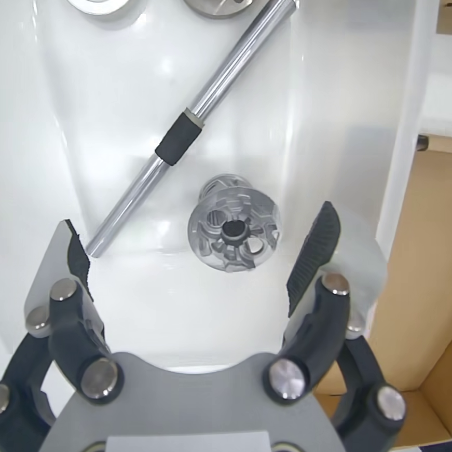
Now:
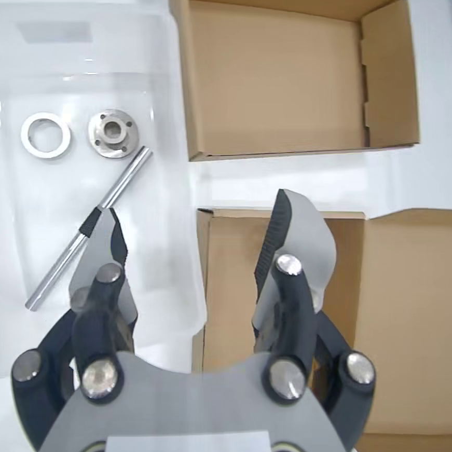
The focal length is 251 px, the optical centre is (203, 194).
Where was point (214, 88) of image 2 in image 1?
out of view
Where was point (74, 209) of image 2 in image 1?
[151, 113]
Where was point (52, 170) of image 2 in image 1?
[110, 39]
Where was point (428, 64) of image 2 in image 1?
out of view
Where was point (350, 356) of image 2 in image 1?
on the gripper
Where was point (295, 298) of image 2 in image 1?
on the gripper
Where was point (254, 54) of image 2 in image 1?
out of view
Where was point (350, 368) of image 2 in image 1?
on the gripper
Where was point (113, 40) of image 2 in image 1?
out of view
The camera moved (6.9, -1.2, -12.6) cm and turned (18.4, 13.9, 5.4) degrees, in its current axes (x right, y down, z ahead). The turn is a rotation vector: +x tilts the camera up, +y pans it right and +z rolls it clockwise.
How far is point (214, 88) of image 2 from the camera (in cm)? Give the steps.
In image 1: out of view, so can't triangulate
Estimated depth ≈ 32.6 cm
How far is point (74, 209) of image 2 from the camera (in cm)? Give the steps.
In image 1: (151, 113)
Lens distortion: small
Corrected for the turn = (151, 113) rotated by (-18.4, -13.9, -5.4) degrees = (83, 202)
Disparity in x = 83 - 74 = 9 px, too small to triangulate
Estimated depth ≈ 28.9 cm
